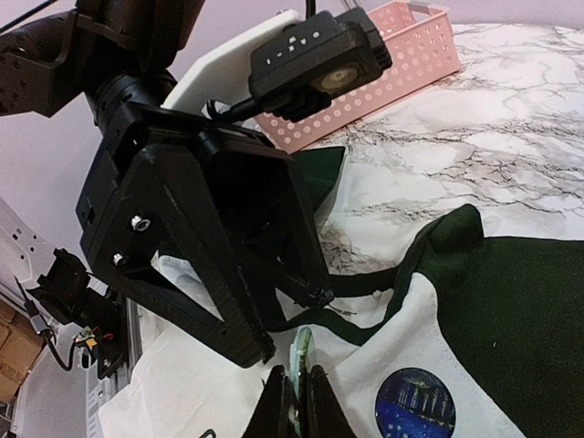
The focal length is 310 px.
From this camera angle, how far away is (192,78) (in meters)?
0.116

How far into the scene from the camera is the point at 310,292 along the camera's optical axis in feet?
0.522

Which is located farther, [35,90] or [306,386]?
[35,90]

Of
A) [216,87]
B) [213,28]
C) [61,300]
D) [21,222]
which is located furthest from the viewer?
[213,28]

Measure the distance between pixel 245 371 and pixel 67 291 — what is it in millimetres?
294

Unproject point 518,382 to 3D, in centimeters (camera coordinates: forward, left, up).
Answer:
(11.3, -11.4, -8.3)

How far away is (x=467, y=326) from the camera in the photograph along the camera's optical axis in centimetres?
15.4

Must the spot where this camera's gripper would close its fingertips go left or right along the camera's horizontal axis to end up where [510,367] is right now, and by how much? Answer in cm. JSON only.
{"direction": "right", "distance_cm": 11.2}

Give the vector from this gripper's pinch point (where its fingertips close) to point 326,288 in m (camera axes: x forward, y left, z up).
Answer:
(0.062, -0.016, 0.016)

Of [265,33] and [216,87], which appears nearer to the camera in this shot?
[265,33]

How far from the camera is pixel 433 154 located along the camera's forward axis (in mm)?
268

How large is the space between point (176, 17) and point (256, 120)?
0.802 ft

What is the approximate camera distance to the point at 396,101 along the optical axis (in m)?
0.365

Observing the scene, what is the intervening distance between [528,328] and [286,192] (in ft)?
0.507

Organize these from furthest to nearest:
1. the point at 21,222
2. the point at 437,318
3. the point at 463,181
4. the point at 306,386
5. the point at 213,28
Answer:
the point at 213,28 → the point at 21,222 → the point at 463,181 → the point at 437,318 → the point at 306,386

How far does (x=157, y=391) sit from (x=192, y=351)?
60 millimetres

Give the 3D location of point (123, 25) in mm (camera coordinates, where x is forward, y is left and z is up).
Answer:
(120, 85, 97)

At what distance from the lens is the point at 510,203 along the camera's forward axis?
190 mm

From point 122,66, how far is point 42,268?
1.056 feet

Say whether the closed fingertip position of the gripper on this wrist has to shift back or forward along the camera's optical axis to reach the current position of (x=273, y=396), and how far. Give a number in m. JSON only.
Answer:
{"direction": "back", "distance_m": 0.021}

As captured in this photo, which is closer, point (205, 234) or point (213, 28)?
point (205, 234)

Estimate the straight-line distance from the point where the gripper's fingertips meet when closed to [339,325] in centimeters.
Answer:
11.3

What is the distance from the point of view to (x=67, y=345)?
47.6 cm

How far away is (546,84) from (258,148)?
316 mm

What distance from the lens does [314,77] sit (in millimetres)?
106

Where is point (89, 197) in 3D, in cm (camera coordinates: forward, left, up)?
(11.3, 8.6, 0.9)

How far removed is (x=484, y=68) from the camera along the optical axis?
12.14 inches
